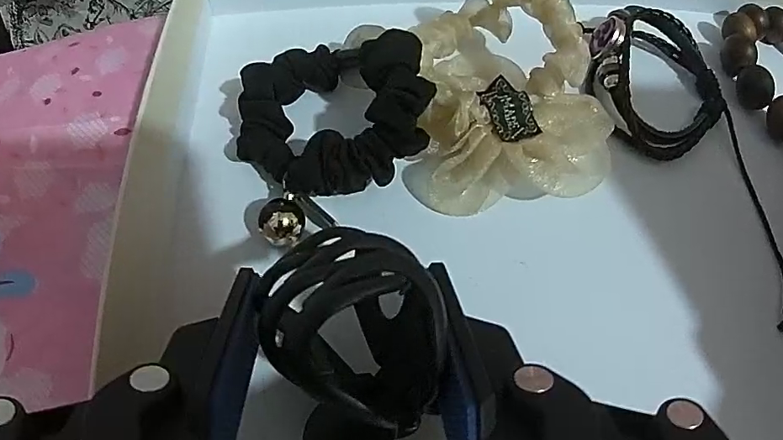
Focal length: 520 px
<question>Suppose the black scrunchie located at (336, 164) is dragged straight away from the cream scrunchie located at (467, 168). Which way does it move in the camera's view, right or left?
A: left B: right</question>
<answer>A</answer>
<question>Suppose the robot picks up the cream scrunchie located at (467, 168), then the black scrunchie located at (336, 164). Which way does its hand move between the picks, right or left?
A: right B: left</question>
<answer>B</answer>
